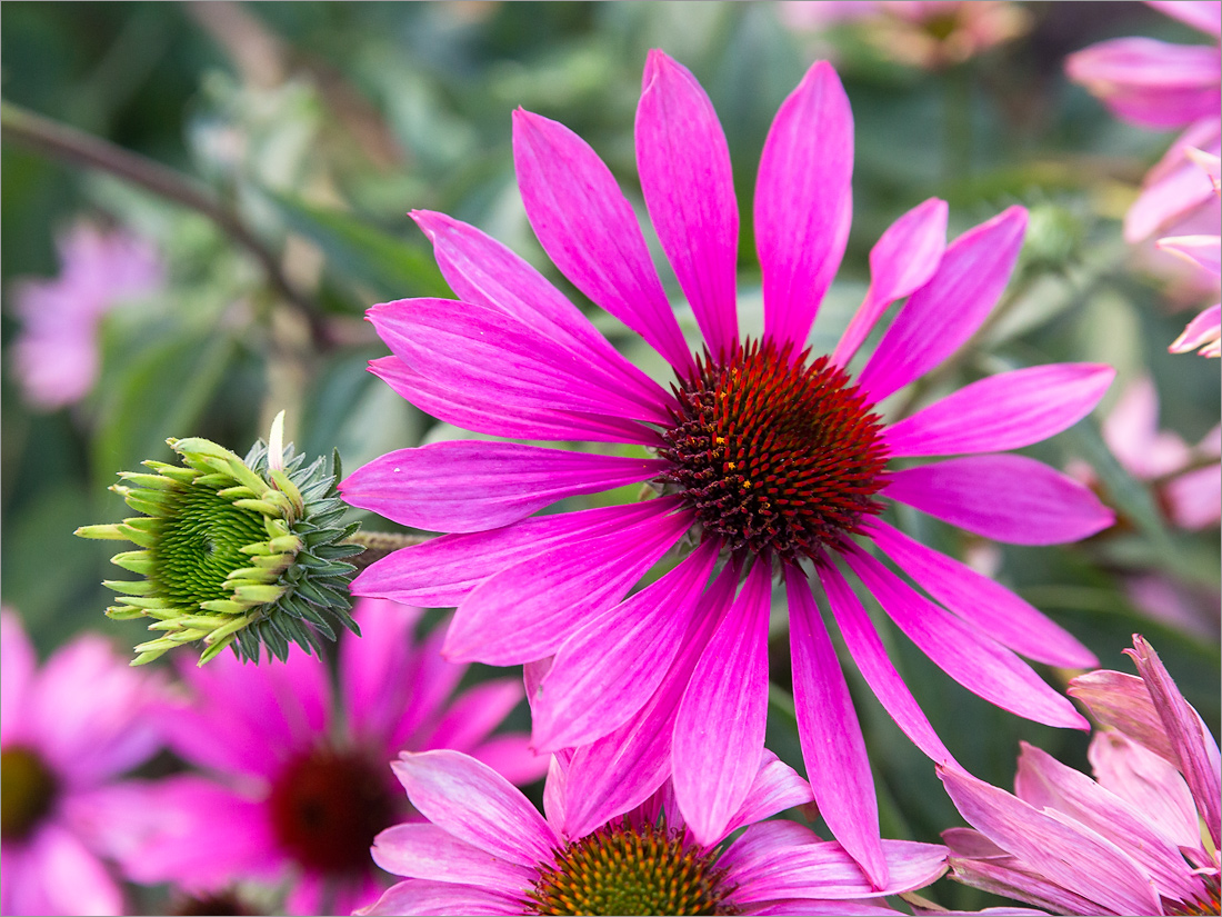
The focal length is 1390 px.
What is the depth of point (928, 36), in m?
0.378
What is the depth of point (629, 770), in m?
0.165
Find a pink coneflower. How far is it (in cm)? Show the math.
Pixel: (720, 455)
Edge pixels: (420, 217), (1080, 724)
Span in the image = sqrt((1080 - 420)^2 + (724 - 217)^2) = 832 px
Actual span ≈ 11.1 cm
Distance = focal length * actual span / span in the image = 1390 * 11.1 / 832 = 18.5 cm
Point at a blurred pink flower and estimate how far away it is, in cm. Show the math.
Pixel: (76, 310)
Edge pixels: (27, 399), (122, 230)
Span in the image = sqrt((122 - 27)^2 + (399 - 230)^2) = 194 px
Actual span ≈ 6.1 cm
Distance = focal length * actual span / span in the image = 1390 * 6.1 / 194 = 43.7 cm
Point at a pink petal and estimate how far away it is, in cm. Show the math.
Pixel: (487, 554)
Edge pixels: (354, 594), (674, 500)
Span in the image = sqrt((674 - 354)^2 + (594 - 500)^2) = 334 px
Actual span ≈ 4.0 cm
Distance = focal length * actual span / span in the image = 1390 * 4.0 / 334 = 16.6 cm
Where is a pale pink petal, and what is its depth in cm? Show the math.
Pixel: (481, 481)
Edge pixels: (342, 491), (664, 467)
Span in the image = sqrt((664 - 342)^2 + (491 - 467)^2) = 323 px
Actual span ≈ 4.0 cm
Distance = focal length * actual span / span in the image = 1390 * 4.0 / 323 = 17.2 cm
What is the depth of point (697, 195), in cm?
18.9
